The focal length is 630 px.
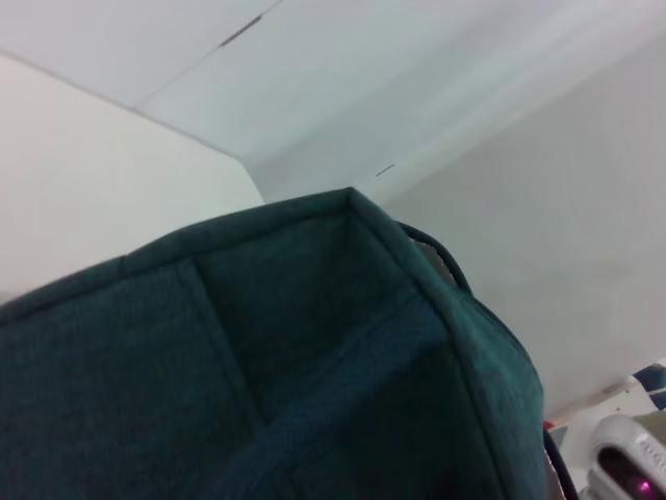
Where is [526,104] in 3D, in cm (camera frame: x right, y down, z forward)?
(43.1, -32.0, 137.8)

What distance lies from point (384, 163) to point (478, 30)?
40.0cm

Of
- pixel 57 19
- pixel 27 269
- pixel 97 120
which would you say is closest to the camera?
pixel 27 269

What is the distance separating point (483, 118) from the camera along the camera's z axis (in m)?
1.27

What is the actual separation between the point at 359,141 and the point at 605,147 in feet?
2.56

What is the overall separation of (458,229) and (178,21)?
3.778ft

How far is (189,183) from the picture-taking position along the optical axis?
62.5 cm

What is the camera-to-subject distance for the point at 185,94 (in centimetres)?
59.0

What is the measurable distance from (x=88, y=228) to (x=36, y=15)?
0.14 metres

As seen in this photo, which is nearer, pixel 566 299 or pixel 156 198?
pixel 156 198

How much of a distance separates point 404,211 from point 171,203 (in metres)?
1.05

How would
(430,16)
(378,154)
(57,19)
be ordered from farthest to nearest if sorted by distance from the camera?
(378,154) → (430,16) → (57,19)

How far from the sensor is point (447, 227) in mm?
1548

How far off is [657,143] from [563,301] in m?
0.42

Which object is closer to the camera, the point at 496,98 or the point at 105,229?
the point at 105,229

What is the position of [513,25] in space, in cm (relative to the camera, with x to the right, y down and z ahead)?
(24.9, -30.2, 85.0)

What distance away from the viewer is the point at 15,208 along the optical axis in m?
0.36

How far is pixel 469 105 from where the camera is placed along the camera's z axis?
1.12 meters

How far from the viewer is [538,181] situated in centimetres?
150.8

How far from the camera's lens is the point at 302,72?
2.172ft

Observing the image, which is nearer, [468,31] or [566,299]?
[468,31]

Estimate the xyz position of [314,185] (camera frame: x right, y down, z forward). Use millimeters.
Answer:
(-20, -114, 1079)

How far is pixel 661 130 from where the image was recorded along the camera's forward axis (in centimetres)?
144.8
